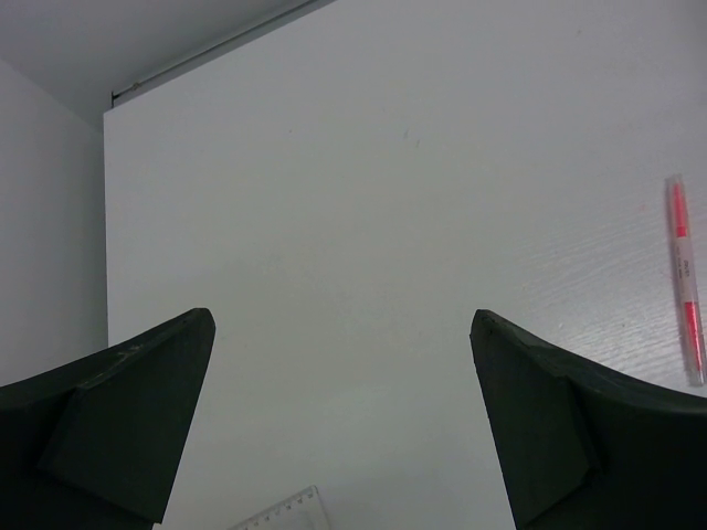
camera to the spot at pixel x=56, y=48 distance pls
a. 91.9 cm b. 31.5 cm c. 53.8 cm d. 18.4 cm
c

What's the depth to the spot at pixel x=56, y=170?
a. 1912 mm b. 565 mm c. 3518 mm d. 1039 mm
b

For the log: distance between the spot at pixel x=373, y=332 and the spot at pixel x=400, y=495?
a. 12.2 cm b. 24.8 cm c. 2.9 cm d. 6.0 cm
a

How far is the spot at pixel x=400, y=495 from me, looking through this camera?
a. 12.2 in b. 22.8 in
a

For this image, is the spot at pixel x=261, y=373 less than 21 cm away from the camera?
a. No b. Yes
a

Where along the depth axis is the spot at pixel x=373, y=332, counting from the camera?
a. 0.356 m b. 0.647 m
a

